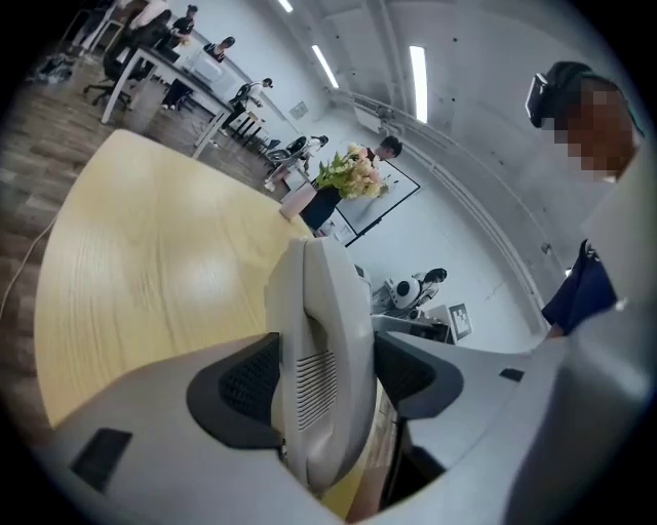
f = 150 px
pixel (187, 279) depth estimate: 0.4 ft
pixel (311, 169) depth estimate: 14.2 ft
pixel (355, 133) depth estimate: 12.7 ft
